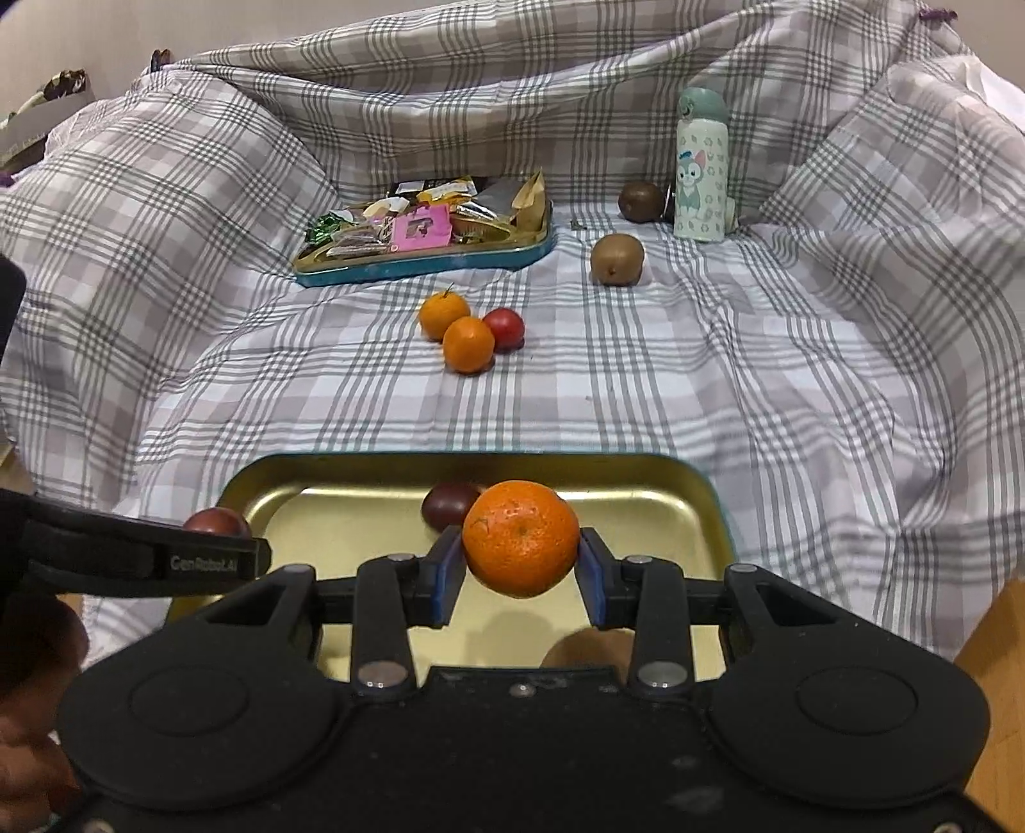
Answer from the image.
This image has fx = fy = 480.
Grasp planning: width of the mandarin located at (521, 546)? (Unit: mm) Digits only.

31

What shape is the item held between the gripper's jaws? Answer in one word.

Round

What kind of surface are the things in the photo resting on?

A plaid cloth

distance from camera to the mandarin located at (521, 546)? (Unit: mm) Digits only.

119

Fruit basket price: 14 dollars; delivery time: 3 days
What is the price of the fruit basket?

The fruit basket costs 14 dollars.

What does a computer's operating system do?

It manages the computer's hardware and lets other programs run.

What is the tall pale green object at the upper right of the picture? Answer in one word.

Bottle

